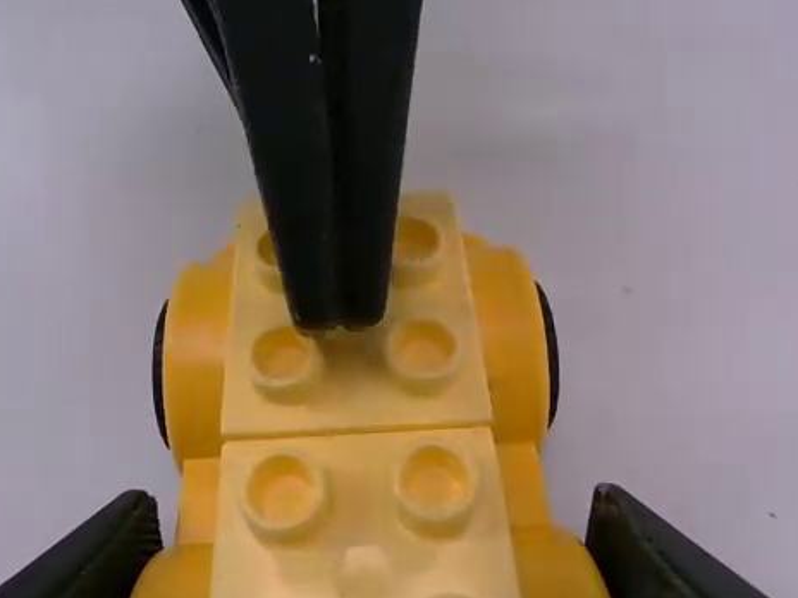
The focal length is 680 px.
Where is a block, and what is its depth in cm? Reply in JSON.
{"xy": [362, 564], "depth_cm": 6.8}
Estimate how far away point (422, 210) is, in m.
0.09
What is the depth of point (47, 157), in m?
0.17
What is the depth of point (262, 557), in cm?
6.9
